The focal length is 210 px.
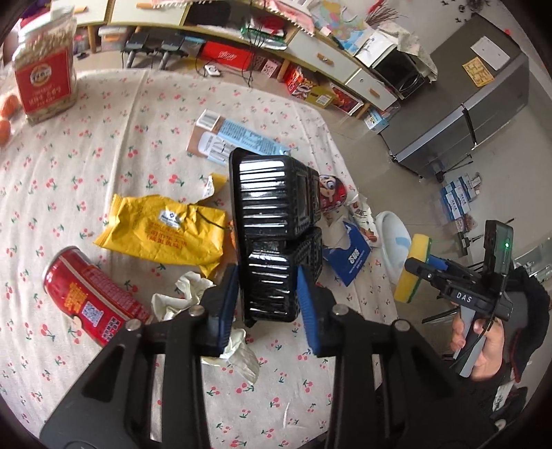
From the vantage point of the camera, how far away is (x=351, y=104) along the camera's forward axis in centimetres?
133.2

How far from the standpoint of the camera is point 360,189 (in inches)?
40.23

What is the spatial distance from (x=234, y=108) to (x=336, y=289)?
317 mm

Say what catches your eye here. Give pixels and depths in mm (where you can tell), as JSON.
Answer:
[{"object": "red can", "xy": [90, 296]}, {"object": "yellow snack bag", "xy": [165, 231], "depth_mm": 181}, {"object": "red label", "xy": [45, 79]}, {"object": "light blue box", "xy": [234, 137], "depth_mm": 220}, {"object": "black plastic tray", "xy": [272, 227], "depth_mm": 108}]

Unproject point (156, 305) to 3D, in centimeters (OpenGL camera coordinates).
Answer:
(-8.4, -6.7, -13.6)

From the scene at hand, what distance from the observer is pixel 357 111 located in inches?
55.64

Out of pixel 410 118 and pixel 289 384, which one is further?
pixel 410 118

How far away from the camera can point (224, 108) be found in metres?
0.30

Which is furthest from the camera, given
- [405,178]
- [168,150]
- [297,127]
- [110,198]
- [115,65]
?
[405,178]

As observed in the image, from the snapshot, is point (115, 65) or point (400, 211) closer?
point (115, 65)

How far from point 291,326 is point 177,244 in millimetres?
150

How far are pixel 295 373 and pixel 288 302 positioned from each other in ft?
0.50

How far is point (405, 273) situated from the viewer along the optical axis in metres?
0.23

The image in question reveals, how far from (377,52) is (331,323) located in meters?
1.47

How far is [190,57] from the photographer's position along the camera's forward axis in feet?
2.69

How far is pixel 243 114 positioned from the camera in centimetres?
31.8

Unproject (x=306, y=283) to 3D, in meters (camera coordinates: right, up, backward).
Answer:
(0.019, -0.031, -0.095)

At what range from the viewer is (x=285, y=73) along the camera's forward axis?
42.11 inches
